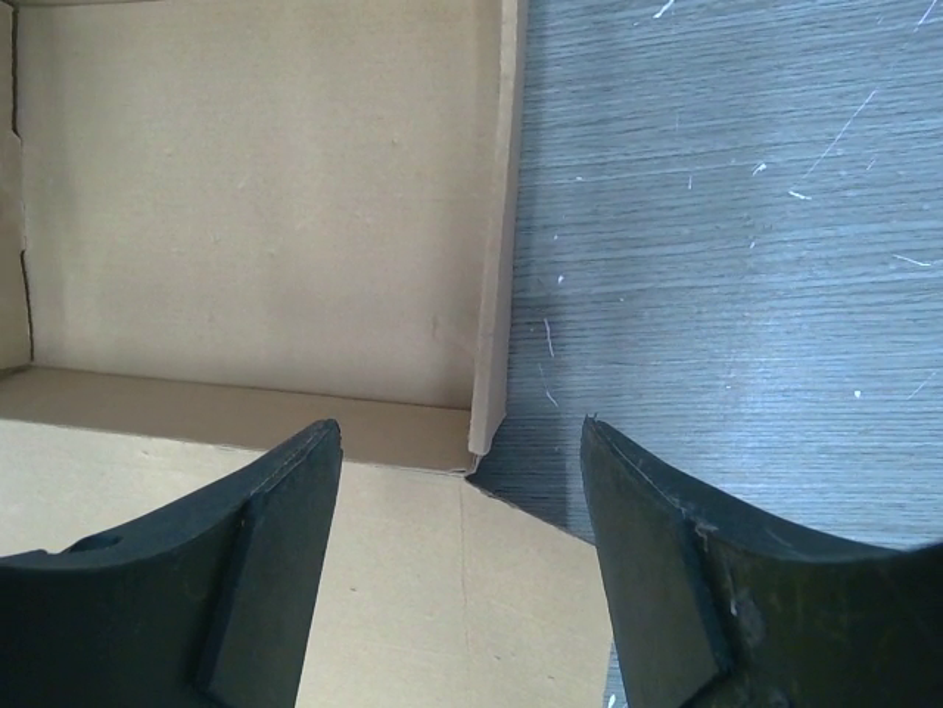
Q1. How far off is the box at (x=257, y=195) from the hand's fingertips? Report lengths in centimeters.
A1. 18 cm.

